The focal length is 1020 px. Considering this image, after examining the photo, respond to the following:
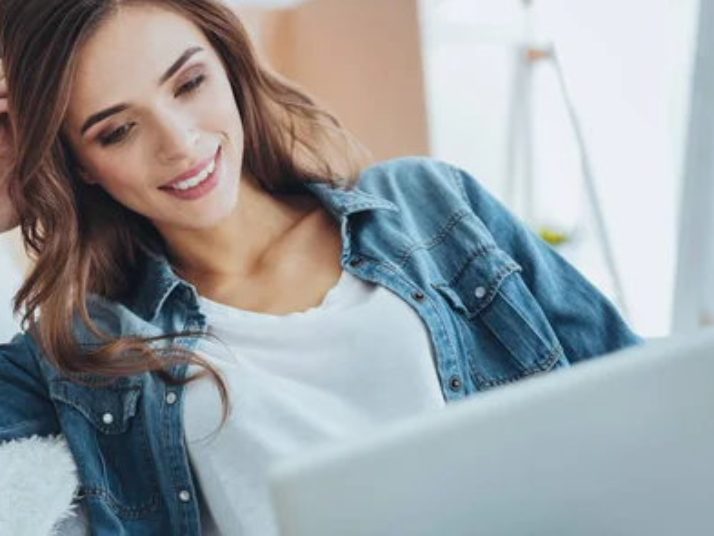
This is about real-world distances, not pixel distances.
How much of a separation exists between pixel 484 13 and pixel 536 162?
44cm

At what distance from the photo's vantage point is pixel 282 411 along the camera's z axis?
1086 mm

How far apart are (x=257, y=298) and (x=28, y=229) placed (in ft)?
1.00

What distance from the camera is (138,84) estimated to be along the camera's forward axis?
1120 millimetres

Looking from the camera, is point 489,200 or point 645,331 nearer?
point 489,200

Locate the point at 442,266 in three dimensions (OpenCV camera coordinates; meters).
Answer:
(0.10, 0.00, 1.24)

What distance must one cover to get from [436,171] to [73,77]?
47 cm

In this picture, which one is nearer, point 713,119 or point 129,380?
point 129,380

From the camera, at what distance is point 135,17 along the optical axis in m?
1.13

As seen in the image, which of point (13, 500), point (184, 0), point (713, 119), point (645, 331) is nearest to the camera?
point (13, 500)

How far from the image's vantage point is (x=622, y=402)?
0.59 m

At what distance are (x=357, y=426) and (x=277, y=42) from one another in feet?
6.01

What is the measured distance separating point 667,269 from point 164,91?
5.13ft

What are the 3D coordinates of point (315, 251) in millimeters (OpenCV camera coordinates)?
(-52, -20, 1268)

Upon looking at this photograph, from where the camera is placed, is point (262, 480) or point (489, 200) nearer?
point (262, 480)

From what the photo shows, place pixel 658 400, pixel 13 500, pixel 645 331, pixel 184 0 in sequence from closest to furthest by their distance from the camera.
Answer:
pixel 658 400, pixel 13 500, pixel 184 0, pixel 645 331

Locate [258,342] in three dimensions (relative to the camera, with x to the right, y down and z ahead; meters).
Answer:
(-0.11, 0.08, 1.15)

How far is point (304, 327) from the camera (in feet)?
3.74

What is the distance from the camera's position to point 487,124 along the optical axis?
9.96 feet

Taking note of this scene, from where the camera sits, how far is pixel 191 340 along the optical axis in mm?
1143

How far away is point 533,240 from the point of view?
49.9 inches

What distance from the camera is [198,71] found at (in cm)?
117

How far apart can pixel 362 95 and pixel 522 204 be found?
641 millimetres
